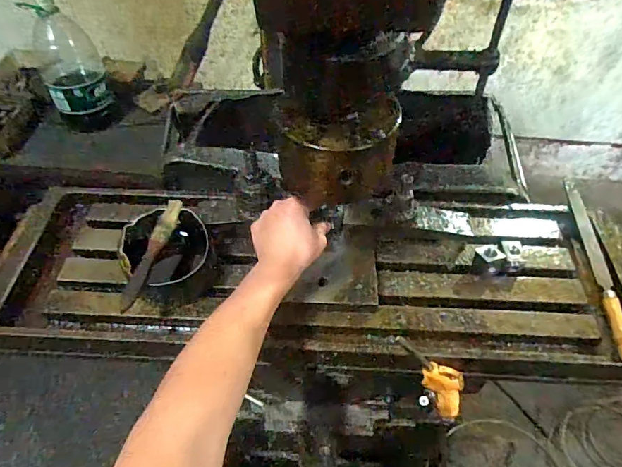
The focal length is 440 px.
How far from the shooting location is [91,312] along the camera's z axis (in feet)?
1.738

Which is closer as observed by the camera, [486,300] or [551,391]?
[486,300]

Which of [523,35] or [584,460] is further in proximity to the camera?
[523,35]

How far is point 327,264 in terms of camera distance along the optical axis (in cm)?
54.3

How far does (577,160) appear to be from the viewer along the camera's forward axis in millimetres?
1896

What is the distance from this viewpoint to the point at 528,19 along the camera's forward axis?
1.512 m

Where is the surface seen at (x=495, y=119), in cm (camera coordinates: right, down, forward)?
(30.0, -18.5, 72.8)

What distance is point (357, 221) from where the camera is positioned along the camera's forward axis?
564 mm

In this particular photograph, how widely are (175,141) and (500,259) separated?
0.595 meters

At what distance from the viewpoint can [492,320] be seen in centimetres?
51.6

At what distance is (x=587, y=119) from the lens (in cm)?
176.5

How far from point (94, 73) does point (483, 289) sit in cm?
136.5

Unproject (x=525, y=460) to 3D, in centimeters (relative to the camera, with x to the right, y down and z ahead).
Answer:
(54.4, 57.5, 109.5)

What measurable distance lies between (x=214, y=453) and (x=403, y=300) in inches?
11.84

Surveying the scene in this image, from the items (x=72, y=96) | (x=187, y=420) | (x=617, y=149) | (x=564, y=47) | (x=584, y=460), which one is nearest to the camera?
(x=187, y=420)

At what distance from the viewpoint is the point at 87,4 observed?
1.636 m

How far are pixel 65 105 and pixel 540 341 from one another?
4.609 ft

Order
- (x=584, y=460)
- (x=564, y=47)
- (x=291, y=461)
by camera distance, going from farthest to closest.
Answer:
(x=564, y=47) → (x=584, y=460) → (x=291, y=461)

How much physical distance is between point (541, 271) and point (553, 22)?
1.305 meters

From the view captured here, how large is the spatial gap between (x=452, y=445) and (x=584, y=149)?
1.431 metres

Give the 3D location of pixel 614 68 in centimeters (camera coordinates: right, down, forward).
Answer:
(107.0, -57.8, 158.4)

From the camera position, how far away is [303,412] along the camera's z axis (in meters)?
0.616

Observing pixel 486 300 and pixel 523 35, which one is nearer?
pixel 486 300
